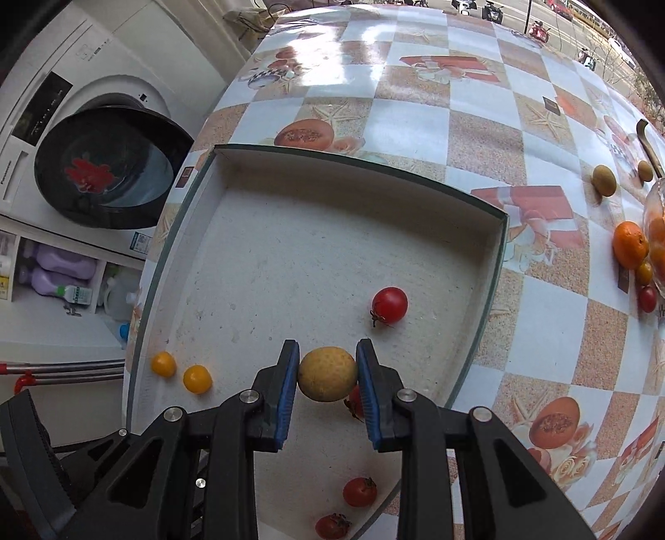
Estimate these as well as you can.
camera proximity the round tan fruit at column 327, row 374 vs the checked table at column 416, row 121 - the round tan fruit
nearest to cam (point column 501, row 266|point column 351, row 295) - point column 501, row 266
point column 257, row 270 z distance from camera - 17.3 centimeters
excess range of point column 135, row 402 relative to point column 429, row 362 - 2.7 centimeters
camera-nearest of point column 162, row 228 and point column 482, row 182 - point column 482, row 182
